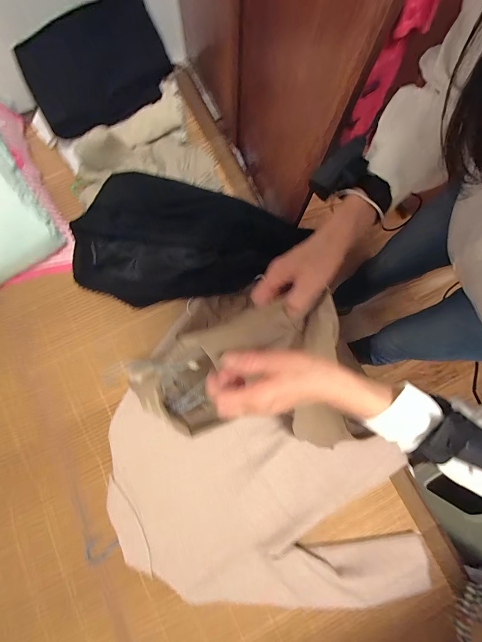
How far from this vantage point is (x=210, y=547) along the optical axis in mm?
607

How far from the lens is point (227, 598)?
0.574 m

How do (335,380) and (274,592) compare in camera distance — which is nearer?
(335,380)

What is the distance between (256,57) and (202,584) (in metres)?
1.189

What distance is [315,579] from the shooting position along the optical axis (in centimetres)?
56.6

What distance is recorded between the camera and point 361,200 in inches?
12.24

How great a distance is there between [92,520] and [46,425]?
245 mm

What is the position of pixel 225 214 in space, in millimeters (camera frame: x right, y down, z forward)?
(-38, -259, 684)

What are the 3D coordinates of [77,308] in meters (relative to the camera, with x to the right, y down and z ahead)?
(-0.411, -0.031, 0.706)

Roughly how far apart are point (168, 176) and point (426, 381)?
122.4 centimetres

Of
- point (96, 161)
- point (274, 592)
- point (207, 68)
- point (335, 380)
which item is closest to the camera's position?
point (335, 380)

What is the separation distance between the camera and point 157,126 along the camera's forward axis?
69.8 cm

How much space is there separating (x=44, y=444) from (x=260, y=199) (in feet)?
2.774

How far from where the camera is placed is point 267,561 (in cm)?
58.8

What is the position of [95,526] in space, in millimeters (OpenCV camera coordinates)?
(-336, 472, 645)

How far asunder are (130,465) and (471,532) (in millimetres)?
841

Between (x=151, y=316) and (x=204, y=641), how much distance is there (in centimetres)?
73.0

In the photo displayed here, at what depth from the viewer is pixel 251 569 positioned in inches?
23.09

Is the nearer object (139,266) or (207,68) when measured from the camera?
(139,266)

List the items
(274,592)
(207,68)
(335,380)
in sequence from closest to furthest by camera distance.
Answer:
(335,380)
(274,592)
(207,68)

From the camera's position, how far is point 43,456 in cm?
66.9

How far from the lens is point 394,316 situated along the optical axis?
1.223 meters
